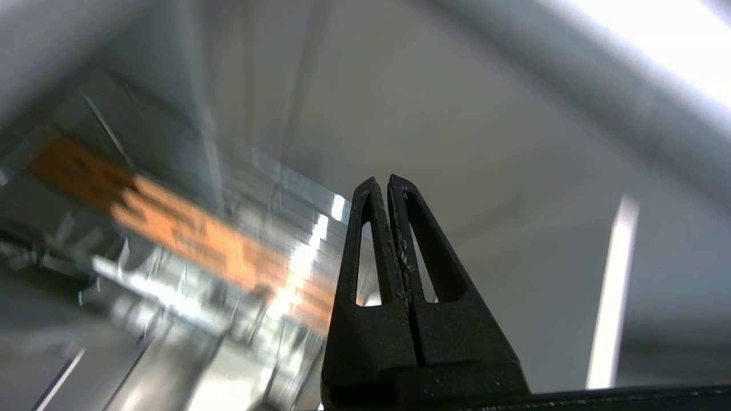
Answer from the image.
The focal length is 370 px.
The blurred rack at (188,239) lies at roughly 37.7 cm from the camera.
The range from the camera to point (678,19) is 28.9 cm.
From the viewpoint of this photo, point (123,31) is 41.2 cm away.
Point (67,200) is at a depth of 37.9 cm.
For point (251,31) versus point (695,28), the deeper object is point (251,31).
The distance from the camera to point (685,42) comes out to 28.5 cm.
